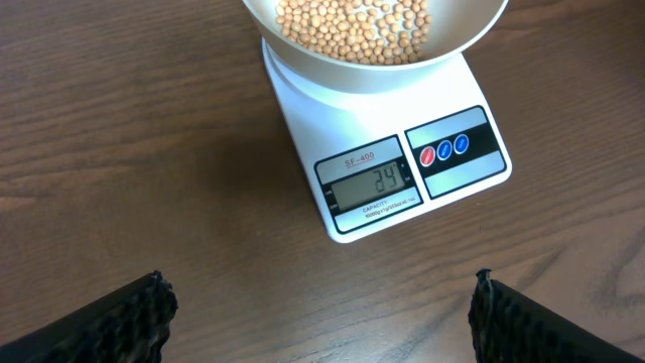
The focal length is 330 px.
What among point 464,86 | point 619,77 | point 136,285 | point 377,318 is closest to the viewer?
point 136,285

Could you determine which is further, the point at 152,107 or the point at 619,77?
the point at 619,77

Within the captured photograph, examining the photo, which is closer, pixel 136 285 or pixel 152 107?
pixel 136 285

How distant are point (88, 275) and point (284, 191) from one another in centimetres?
15.2

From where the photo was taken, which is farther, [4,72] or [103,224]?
[4,72]

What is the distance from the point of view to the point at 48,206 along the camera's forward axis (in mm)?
241

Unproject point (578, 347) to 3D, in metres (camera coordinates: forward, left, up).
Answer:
(0.061, -0.048, -0.031)

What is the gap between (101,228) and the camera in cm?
23.9

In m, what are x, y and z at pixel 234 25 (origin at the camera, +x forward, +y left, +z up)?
(0.284, 0.079, 0.136)

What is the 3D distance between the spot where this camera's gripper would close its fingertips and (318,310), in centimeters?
15.0

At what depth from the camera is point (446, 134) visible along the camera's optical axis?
0.816 feet

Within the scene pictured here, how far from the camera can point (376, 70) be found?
166mm

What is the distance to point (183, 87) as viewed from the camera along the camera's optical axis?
0.881 ft

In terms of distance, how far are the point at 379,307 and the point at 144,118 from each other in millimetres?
233

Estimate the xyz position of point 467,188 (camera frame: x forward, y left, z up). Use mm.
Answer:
(245, -107, -5)

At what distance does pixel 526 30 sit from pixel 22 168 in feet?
1.44

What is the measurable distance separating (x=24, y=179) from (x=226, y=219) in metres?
0.16

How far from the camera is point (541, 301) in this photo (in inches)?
9.56

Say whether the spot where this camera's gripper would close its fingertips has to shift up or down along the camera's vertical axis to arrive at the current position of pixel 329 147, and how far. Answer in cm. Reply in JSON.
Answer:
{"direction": "up", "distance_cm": 5.9}

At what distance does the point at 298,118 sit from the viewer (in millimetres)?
244

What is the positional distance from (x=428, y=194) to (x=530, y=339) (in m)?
0.17

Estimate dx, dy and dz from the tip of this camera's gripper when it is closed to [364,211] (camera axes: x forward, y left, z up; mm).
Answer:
(141, -29, 13)

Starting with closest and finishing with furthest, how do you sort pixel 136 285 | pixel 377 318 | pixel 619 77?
pixel 136 285, pixel 377 318, pixel 619 77

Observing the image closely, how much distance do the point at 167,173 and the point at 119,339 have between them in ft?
0.63

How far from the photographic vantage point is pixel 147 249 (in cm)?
23.8

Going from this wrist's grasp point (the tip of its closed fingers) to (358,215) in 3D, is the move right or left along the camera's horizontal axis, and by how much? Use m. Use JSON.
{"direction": "right", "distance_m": 0.025}

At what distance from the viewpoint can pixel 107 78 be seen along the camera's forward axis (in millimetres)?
267
